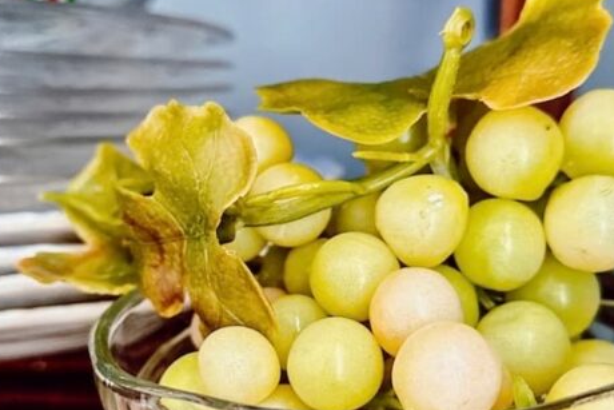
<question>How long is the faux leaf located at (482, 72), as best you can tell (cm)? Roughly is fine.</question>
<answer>7 cm</answer>
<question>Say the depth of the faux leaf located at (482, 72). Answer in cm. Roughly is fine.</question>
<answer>31 cm</answer>
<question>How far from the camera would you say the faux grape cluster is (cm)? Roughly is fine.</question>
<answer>29 cm</answer>
